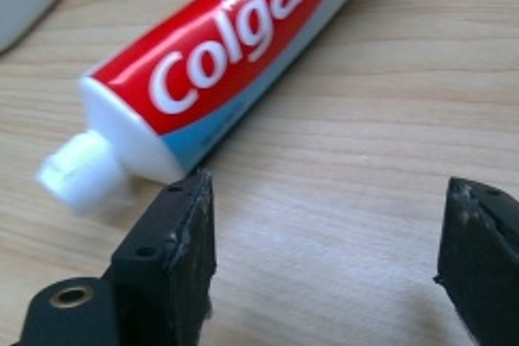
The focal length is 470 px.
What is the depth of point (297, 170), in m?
0.141
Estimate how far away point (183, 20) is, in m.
0.121
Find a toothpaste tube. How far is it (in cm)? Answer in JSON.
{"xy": [170, 93], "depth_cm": 11.5}
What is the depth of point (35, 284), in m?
0.129
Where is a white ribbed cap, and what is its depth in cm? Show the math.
Pixel: (82, 175)
Edge pixels: (57, 197), (112, 151)
Size in the image = sqrt((112 - 57)^2 + (197 - 151)^2) = 72 px
Real size: about 1.7 cm
Depth = focal length * real size / size in the image = 470 * 1.7 / 72 = 11.1 cm
